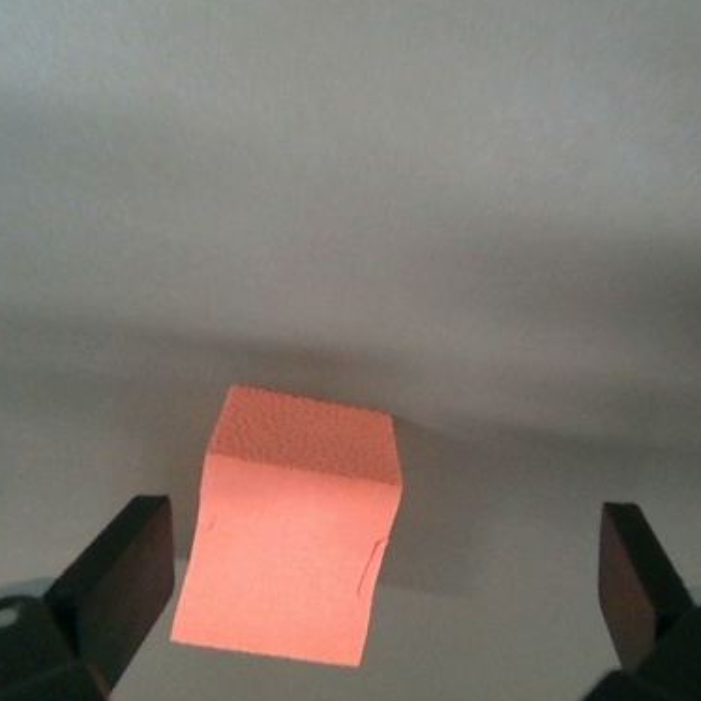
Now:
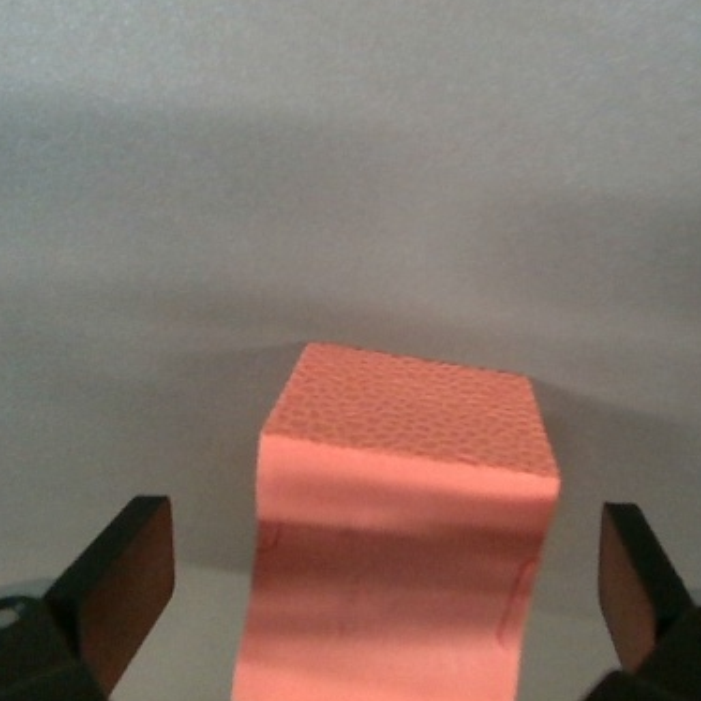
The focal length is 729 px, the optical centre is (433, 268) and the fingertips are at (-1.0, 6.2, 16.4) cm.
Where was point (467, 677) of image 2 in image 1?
[335, 623]
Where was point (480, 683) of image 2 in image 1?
[344, 627]
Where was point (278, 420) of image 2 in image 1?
[216, 444]
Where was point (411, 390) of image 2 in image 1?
[306, 423]
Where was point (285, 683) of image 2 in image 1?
[211, 628]
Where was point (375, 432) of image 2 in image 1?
[282, 452]
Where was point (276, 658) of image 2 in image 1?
[205, 611]
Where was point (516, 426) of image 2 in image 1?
[378, 450]
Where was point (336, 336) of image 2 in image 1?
[252, 379]
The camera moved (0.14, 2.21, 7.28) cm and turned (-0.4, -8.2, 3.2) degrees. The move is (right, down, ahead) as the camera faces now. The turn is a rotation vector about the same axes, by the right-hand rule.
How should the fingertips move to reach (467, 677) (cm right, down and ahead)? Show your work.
In image 1: (335, 623)
Lens distortion: small
Without the rotation = (335, 623) rotated by (0.4, 8.2, -3.2) degrees = (460, 616)
Parallax in y = 616 − 677 = -61 px
Pixels from centre = 616 − 268 = 348 px
Depth = (focal length × move down − pixels from centre × move ahead) ÷ parallax = (729 × 2.21 − 348 × 7.28) ÷ (-61) = (1611.09 − 2533.44) ÷ (-61) = -922.35 ÷ (-61) = 15.1 cm
Right of the camera = (x − centre x) × depth ÷ focal length = (467 − 433) × 15.1 ÷ 729 = 0.7 cm
Down from the camera = (y − centre y) × depth ÷ focal length = (677 − 268) × 15.1 ÷ 729 = 8.5 cm
From the fingertips = (right, down, depth) − fingertips = (0.7, 8.5, 15.1) − (-1.0, 6.2, 16.4) = (1.7, 2.3, -1.3) cm
Would closing now pinch that exact spot? no
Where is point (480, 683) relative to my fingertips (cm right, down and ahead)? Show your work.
In image 1: (344, 627)
Lens distortion: small
Without the rotation = (344, 627) rotated by (0.4, 8.2, -3.2) degrees = (469, 620)
Parallax in y = 620 − 683 = -63 px
Pixels from centre = 620 − 268 = 352 px
Depth = (focal length × move down − pixels from centre × move ahead) ÷ parallax = (729 × 2.21 − 352 × 7.28) ÷ (-63) = (1611.09 − 2562.56) ÷ (-63) = -951.47 ÷ (-63) = 15.1 cm
Right of the camera = (x − centre x) × depth ÷ focal length = (480 − 433) × 15.1 ÷ 729 = 1.0 cm
Down from the camera = (y − centre y) × depth ÷ focal length = (683 − 268) × 15.1 ÷ 729 = 8.6 cm
From the fingertips = (right, down, depth) − fingertips = (1.0, 8.6, 15.1) − (-1.0, 6.2, 16.4) = (2.0, 2.4, -1.3) cm
Would closing now pinch that exact spot? no
